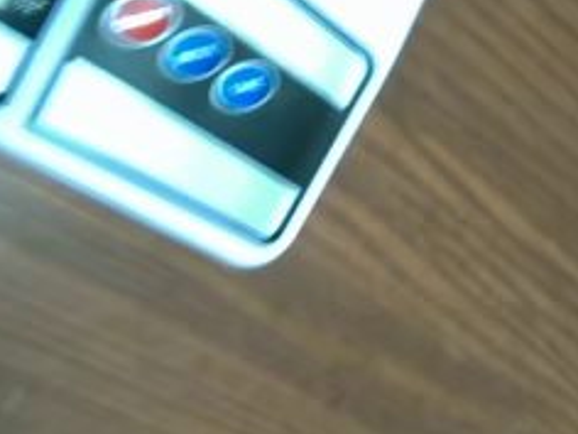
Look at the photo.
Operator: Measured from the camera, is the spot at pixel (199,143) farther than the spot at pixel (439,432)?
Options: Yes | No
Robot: No
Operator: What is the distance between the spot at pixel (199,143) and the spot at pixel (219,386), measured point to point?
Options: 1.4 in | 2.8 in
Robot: 2.8 in
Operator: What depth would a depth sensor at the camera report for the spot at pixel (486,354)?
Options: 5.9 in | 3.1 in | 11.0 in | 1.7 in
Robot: 11.0 in
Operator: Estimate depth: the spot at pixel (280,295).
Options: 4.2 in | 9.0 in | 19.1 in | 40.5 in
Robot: 9.0 in
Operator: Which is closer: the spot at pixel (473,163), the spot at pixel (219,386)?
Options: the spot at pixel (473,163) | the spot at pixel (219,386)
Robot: the spot at pixel (219,386)
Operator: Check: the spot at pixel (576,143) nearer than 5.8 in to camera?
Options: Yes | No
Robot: No
